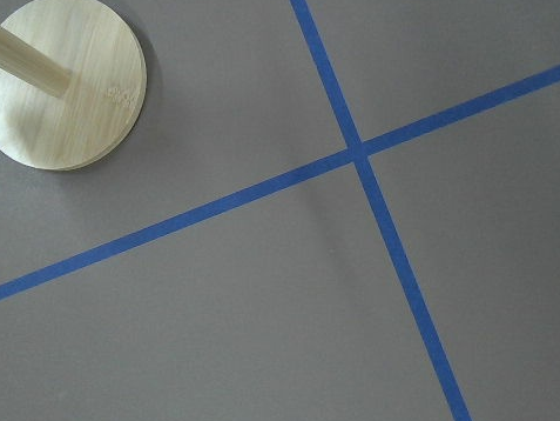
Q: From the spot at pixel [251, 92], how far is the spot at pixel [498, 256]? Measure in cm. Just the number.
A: 20.2
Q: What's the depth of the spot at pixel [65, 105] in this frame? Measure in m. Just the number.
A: 0.400
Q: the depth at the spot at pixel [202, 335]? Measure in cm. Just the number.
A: 38.1
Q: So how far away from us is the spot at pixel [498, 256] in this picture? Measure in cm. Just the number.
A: 35.4
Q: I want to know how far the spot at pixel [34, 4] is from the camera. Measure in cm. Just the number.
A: 41.0
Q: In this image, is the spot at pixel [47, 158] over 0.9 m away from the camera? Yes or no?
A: no
